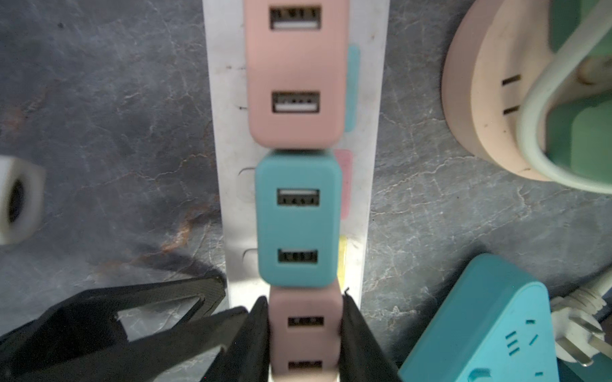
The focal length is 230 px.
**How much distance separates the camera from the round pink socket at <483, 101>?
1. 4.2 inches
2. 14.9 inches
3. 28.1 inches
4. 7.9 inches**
1

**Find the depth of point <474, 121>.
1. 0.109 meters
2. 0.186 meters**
1

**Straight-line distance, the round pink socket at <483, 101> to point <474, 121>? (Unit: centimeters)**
0.9 centimeters

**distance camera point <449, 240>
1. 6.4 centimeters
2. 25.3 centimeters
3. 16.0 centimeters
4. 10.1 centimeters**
3

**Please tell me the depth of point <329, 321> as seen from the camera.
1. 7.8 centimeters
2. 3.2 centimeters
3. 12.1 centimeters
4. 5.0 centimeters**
1

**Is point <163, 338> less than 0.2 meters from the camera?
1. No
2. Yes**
2

